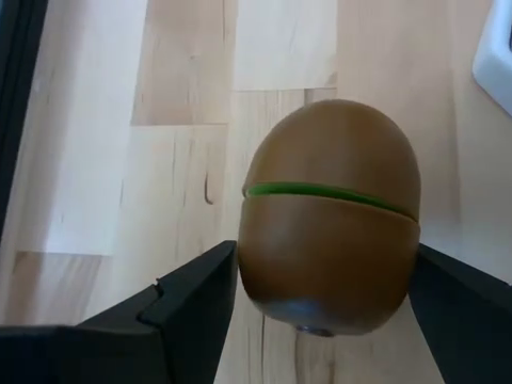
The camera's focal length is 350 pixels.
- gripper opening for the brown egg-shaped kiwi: 1.9 inches
